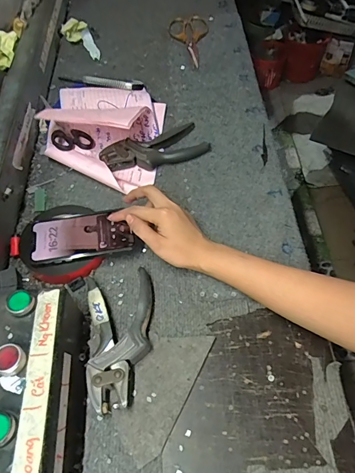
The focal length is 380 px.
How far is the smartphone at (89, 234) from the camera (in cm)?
51.6
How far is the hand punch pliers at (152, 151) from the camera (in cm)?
62.4
